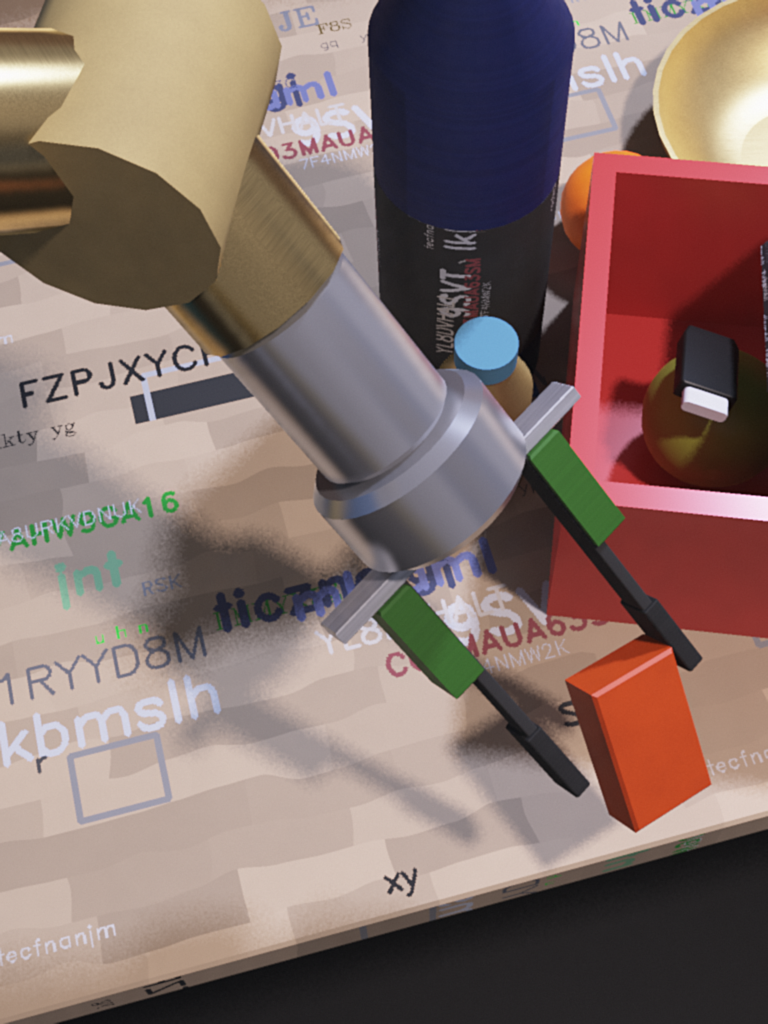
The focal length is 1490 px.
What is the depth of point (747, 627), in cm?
73.6
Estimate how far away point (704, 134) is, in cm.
89.0
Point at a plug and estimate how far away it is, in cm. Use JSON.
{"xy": [706, 373], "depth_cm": 70.9}
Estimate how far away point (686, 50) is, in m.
0.886
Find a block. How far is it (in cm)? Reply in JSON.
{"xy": [639, 731], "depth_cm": 58.6}
